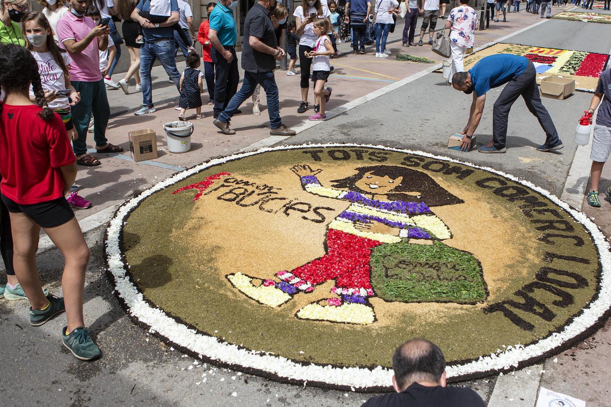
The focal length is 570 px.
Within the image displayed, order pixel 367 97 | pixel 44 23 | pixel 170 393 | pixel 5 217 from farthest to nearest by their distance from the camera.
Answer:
pixel 367 97
pixel 44 23
pixel 5 217
pixel 170 393

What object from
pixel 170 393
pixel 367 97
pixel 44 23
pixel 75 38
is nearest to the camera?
pixel 170 393

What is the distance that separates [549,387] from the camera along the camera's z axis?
134 inches

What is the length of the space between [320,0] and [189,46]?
383 cm

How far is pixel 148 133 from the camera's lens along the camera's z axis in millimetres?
7142

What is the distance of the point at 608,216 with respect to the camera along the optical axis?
5867mm

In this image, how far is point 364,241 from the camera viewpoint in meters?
5.08

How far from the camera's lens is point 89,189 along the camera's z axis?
6.30 metres

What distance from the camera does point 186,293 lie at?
4.31 m

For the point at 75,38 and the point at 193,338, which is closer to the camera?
the point at 193,338

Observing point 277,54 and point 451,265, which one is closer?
point 451,265

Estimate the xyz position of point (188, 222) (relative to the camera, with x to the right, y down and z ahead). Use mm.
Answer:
(-1100, 174, 5465)

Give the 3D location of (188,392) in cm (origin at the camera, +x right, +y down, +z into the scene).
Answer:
(-67, 109, 338)

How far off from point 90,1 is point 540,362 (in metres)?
10.4

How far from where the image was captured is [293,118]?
30.6ft

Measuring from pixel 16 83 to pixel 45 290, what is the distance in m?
1.70

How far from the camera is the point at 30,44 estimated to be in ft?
18.0

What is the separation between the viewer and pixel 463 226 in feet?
17.9

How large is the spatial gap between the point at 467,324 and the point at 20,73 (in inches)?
127

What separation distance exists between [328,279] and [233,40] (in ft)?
16.9

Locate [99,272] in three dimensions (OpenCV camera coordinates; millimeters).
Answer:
(-1627, 543, 4651)

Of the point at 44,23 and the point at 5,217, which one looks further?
the point at 44,23

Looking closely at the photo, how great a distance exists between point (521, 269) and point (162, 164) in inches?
174
